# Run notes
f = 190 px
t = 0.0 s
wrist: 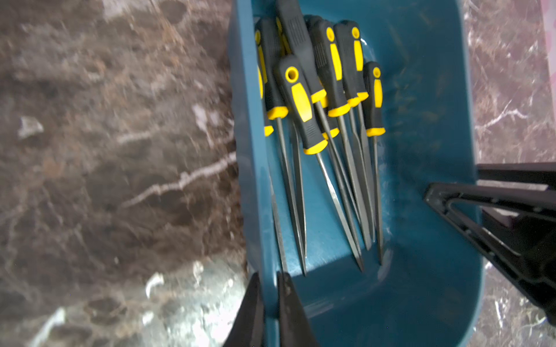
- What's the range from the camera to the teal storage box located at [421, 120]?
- Approximately 0.16 m.
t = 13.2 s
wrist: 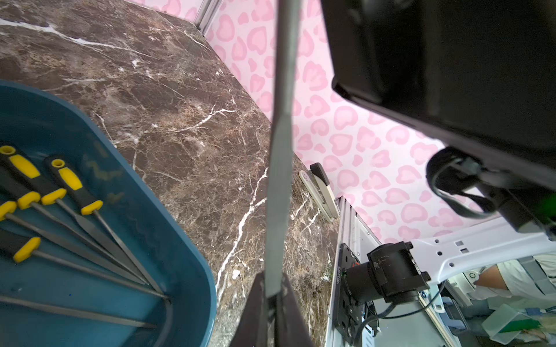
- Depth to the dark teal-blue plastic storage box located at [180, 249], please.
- The camera is 0.18 m from the dark teal-blue plastic storage box located at [180, 249].
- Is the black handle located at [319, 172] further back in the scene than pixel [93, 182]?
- Yep
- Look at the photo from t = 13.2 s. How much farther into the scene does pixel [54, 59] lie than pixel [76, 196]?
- The gap is 0.07 m.
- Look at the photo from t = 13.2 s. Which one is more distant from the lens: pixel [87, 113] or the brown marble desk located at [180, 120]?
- The brown marble desk located at [180, 120] is more distant.
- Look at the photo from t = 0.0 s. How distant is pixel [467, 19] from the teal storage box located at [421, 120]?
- About 0.24 m.
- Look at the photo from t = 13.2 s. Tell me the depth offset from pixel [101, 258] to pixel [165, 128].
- I'd say 0.13 m.
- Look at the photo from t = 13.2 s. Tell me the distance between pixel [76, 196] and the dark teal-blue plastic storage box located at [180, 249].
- Somewhere around 0.11 m.
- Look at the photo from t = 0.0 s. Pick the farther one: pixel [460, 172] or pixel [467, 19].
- Pixel [467, 19] is farther.
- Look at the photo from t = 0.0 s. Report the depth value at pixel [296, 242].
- Its depth is about 0.15 m.
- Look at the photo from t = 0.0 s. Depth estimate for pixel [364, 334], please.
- Estimated at 0.14 m.
